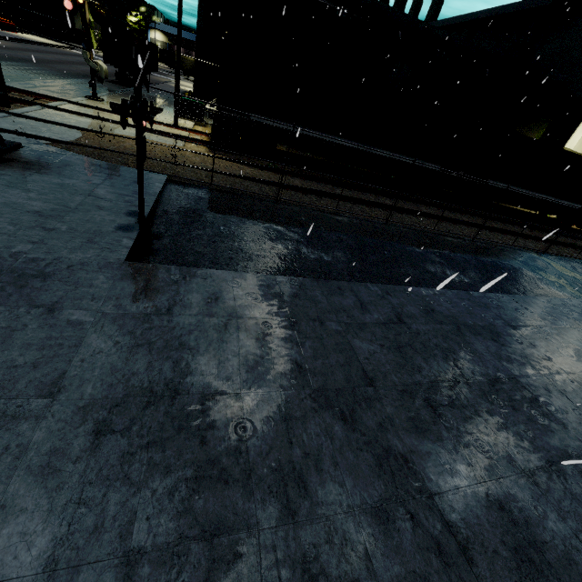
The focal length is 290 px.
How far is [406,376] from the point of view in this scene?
413 cm

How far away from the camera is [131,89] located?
21.7 m

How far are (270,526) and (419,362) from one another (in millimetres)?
3118

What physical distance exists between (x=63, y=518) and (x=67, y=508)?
2.4 inches

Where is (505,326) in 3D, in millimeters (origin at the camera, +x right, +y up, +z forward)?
(4528, -740, 6152)

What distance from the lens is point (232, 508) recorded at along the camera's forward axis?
2.35 m

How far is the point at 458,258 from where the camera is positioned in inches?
382

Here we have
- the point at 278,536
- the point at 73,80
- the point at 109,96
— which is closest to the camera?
the point at 278,536

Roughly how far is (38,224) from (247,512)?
5460mm

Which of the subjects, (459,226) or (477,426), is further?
(459,226)

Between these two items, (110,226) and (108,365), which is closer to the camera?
(108,365)

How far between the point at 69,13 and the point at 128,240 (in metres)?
15.4

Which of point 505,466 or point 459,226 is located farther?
point 459,226

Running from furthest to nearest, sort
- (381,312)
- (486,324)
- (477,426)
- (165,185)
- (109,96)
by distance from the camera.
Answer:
(109,96)
(165,185)
(486,324)
(381,312)
(477,426)

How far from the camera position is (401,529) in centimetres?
254

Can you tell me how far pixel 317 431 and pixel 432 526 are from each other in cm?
126

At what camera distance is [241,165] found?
1141cm

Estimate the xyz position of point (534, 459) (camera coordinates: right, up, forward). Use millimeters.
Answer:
(2940, -2039, 3518)

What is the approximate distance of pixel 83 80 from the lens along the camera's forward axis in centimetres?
2123

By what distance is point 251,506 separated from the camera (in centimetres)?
240

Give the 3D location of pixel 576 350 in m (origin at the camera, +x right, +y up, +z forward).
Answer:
(5.97, -1.24, 6.08)

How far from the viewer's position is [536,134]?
83.7 ft

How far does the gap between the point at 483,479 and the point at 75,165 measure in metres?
9.98
